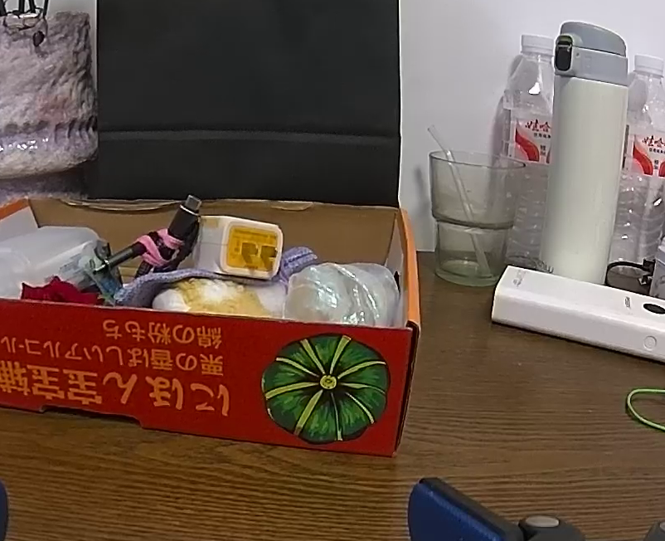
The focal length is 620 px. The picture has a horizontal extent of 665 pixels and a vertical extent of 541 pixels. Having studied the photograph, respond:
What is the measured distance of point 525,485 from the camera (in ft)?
0.92

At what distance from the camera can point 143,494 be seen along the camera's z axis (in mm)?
256

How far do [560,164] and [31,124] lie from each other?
0.45 meters

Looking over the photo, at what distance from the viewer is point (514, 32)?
57.8cm

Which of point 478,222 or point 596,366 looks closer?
point 596,366

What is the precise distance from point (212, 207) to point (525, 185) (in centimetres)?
28.6

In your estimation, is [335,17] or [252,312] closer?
[252,312]

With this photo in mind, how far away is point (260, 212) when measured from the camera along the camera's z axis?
19.29 inches

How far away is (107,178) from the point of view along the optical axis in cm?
50.3

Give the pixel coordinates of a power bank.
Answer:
(583,319)

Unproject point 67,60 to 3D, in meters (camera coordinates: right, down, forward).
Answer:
(-0.224, -0.191, 0.486)

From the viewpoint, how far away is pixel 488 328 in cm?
45.3

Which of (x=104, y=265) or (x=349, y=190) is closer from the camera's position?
(x=104, y=265)

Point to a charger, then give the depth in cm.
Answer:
(243, 248), 35.2 cm

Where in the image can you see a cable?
[164,240]

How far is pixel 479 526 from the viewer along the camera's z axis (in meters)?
0.11

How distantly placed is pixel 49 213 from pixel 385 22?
0.33 m

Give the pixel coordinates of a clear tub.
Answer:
[23,260]

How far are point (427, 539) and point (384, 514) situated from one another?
0.442 ft

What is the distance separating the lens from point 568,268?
49.7 centimetres

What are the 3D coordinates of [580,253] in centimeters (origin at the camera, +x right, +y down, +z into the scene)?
(21.0, -1.8, 49.0)
